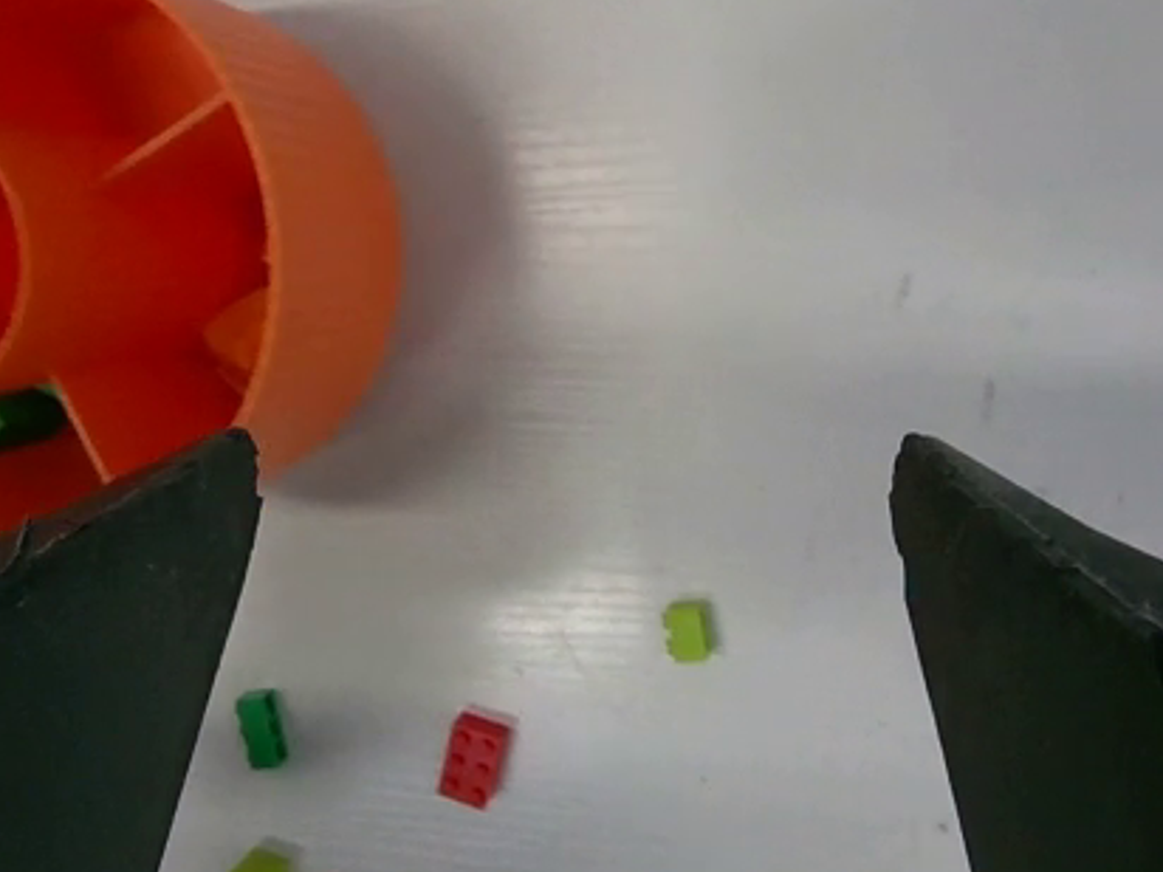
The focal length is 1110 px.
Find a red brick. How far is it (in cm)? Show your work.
Location: (478, 757)
Endpoints: (463, 802), (488, 716)
Apparent size = √((488 − 463)² + (802 − 716)²) = 90 px
Physical size ≈ 2.7 cm
Depth = focal length × physical size / apparent size = 1110 × 2.7 / 90 = 33.3 cm
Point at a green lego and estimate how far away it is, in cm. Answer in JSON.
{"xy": [15, 419], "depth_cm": 30.7}
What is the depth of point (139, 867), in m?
0.115
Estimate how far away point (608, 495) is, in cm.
32.6
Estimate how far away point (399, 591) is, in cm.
34.4
